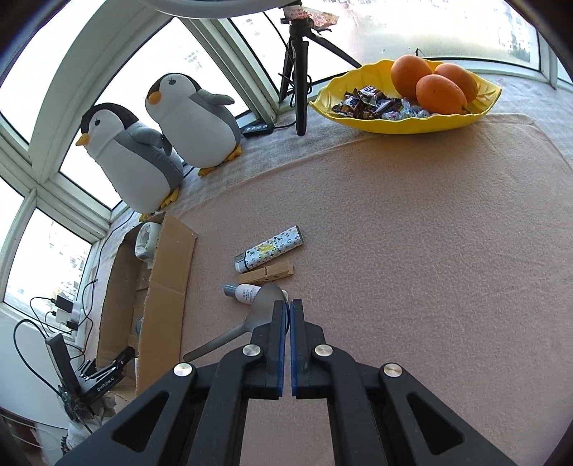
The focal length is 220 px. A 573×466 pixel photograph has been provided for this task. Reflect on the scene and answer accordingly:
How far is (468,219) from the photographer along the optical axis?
0.16 metres

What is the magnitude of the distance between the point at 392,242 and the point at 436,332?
8.9cm

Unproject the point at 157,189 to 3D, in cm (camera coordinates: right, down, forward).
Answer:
(-27.0, -12.5, 38.9)

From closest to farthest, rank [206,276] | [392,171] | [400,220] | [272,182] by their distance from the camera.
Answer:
[400,220] < [392,171] < [206,276] < [272,182]

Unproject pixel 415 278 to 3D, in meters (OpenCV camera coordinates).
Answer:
(0.107, 0.024, 0.163)

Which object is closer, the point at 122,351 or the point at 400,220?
the point at 400,220

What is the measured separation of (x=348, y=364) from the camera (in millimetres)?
69

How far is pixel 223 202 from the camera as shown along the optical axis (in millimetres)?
321

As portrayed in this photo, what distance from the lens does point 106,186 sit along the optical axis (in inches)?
20.58

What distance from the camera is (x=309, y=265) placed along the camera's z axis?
213 millimetres

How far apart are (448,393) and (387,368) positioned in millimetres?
119

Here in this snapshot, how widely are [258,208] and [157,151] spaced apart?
279mm

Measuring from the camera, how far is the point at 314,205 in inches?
9.54

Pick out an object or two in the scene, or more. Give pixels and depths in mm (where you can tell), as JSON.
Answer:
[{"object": "tripod", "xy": [299, 72], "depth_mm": 242}, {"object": "box", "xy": [161, 287], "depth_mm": 231}, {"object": "patterned tube", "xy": [269, 248], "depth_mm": 230}, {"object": "wooden clothespin", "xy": [266, 274], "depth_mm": 216}, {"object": "yellow dish", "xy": [412, 104]}, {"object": "grey metal spoon", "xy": [263, 303]}]

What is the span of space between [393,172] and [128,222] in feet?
2.16

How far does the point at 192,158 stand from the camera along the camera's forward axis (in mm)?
359

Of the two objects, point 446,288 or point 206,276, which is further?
point 206,276

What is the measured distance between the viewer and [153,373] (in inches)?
7.22
